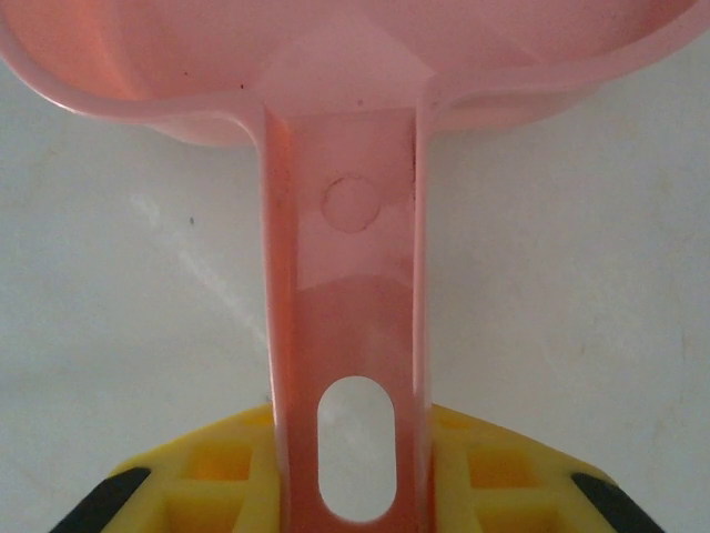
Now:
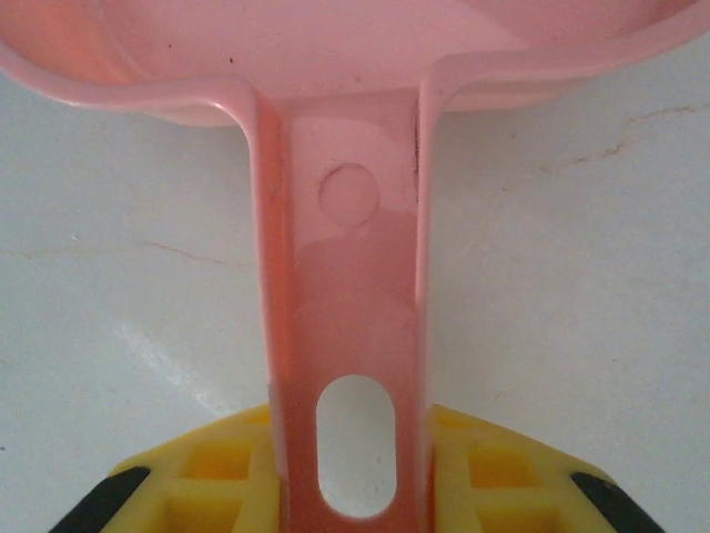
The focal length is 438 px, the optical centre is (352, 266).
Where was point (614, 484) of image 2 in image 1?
on the gripper
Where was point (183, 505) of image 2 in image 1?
on the gripper
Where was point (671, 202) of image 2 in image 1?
out of view
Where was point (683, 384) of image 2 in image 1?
out of view
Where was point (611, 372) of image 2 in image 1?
out of view
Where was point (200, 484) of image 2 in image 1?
on the gripper
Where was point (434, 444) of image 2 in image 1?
on the gripper
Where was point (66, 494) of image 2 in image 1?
[255, 281]
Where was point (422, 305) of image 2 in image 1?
moved
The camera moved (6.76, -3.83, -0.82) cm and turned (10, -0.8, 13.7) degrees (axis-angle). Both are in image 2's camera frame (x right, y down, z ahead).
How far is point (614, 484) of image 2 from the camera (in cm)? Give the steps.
Same point in image 1: it moves with the camera, so can't triangulate
Depth by eye ≈ 6.3 cm
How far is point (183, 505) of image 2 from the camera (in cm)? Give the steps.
Same point in image 1: it moves with the camera, so can't triangulate
Depth by eye ≈ 6.1 cm
